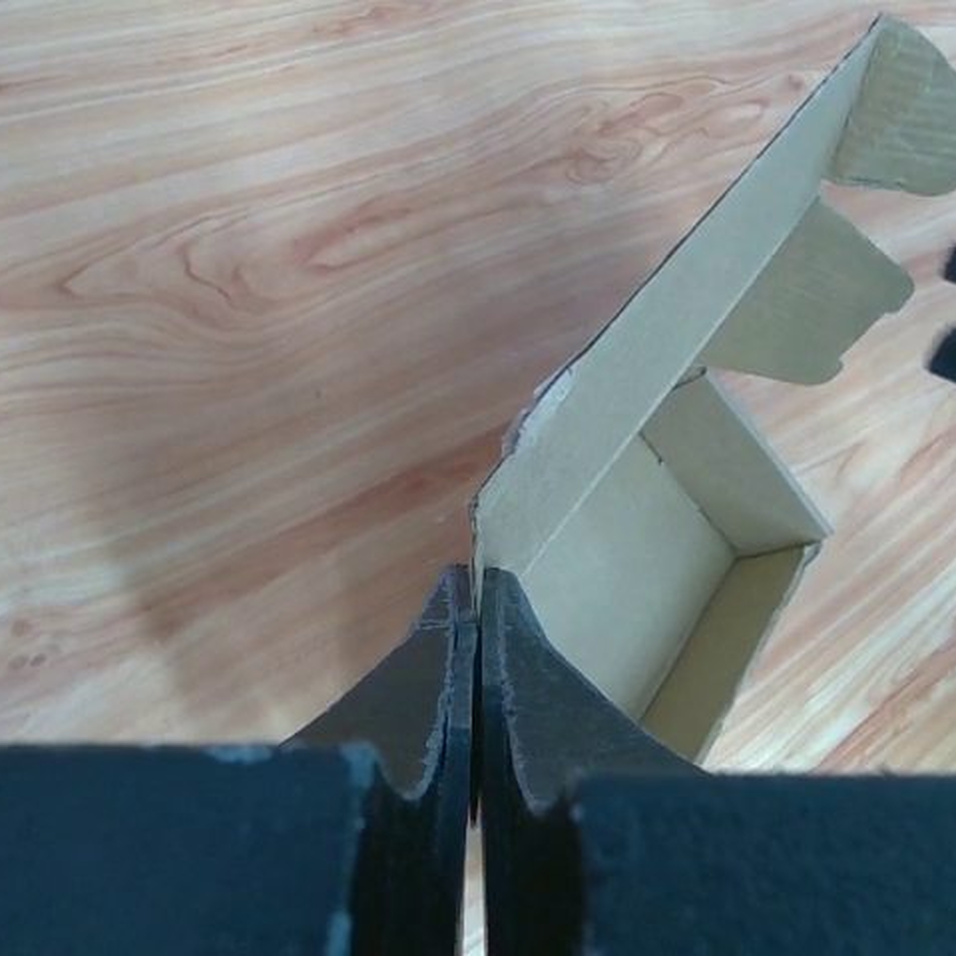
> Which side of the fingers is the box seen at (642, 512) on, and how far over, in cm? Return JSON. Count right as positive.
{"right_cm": 6.6}
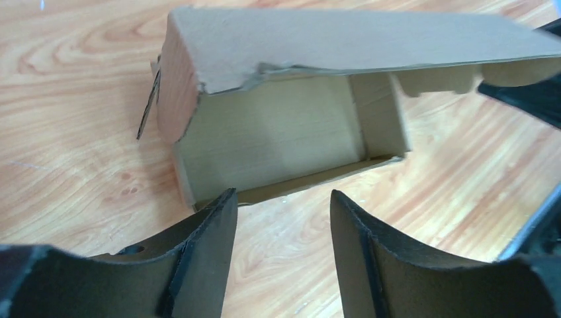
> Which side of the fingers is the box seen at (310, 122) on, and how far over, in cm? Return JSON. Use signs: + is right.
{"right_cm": 2.3}
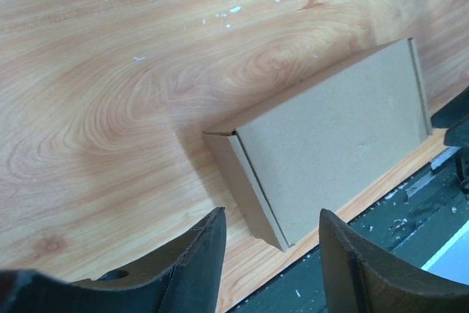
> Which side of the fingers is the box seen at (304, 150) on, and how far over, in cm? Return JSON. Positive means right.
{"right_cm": 2.1}
